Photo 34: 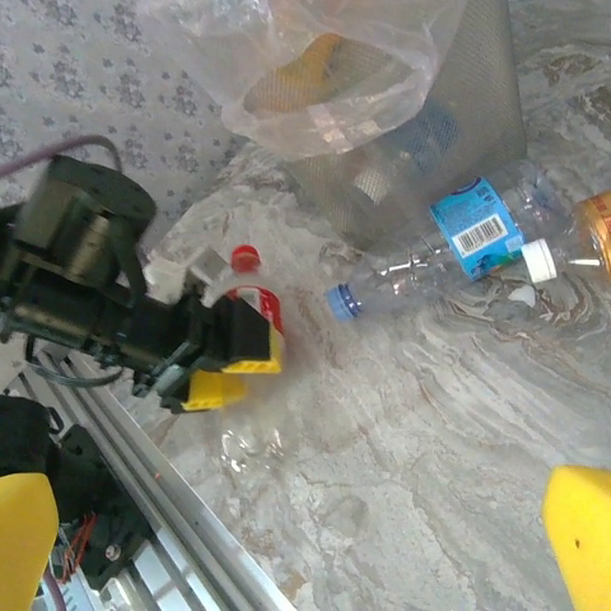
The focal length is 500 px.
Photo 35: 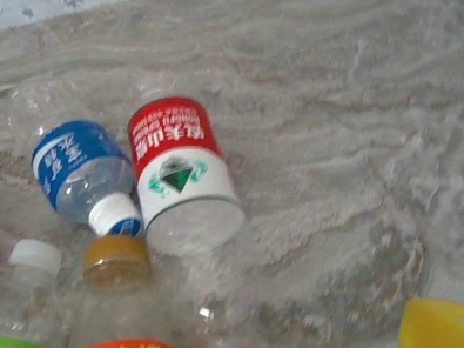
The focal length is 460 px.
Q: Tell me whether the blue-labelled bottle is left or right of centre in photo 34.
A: Right
